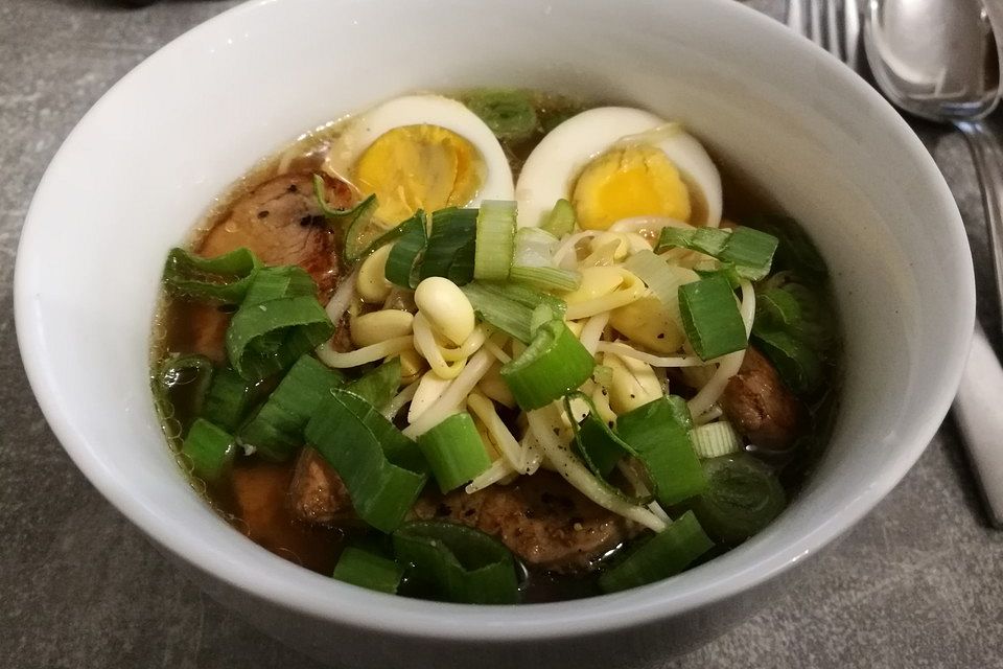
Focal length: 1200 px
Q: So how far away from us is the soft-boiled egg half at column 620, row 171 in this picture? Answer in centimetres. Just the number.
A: 29.6
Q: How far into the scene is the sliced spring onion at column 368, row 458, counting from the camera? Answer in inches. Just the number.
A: 9.0
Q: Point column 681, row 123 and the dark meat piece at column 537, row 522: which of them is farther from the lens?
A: point column 681, row 123
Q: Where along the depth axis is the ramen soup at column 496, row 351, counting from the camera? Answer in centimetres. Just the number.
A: 24.6
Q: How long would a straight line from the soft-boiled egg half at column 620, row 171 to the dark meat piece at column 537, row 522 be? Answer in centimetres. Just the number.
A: 9.7
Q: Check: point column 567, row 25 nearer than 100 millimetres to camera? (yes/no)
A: No
